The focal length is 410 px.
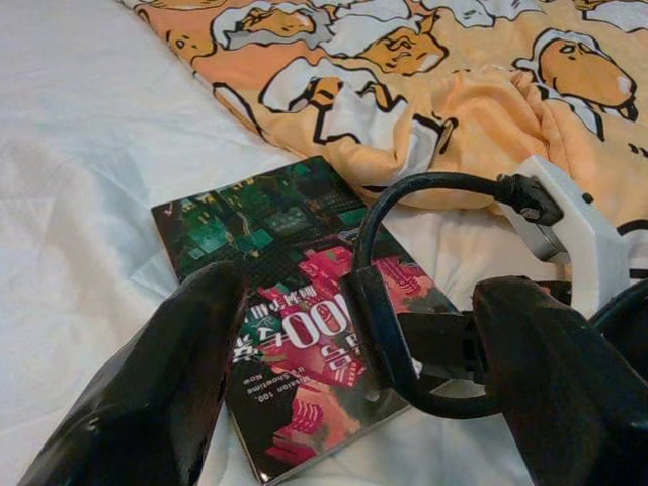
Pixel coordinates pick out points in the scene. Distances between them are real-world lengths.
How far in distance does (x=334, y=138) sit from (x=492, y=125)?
0.390 ft

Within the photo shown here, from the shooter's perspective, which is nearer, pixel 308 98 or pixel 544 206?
pixel 544 206

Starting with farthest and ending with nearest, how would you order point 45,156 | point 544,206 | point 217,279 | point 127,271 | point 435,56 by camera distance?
point 435,56, point 45,156, point 127,271, point 544,206, point 217,279

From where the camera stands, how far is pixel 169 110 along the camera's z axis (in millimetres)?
427

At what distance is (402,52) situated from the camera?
506mm

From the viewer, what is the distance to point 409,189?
0.470 feet

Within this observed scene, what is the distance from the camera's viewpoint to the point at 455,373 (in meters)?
0.180

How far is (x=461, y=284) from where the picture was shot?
27.2 centimetres

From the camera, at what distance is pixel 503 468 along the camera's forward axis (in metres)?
0.220

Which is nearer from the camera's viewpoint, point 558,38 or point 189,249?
point 189,249

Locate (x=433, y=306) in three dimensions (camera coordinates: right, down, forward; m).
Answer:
(0.064, 0.038, 0.251)

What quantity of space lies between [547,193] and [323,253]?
144 millimetres

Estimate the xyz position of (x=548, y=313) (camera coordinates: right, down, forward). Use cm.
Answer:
(4.0, 1.3, 7.5)

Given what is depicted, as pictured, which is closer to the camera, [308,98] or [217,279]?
[217,279]

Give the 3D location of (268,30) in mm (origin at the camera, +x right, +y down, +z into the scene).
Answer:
(-81, -291, 559)

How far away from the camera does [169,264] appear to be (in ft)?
0.902

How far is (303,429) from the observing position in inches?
8.06

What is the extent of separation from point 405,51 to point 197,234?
1.226ft

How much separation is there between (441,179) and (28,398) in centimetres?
23.3

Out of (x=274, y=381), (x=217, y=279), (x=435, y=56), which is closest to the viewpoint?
(x=217, y=279)

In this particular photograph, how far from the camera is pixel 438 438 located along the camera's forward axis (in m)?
0.214

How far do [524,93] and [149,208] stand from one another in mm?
310
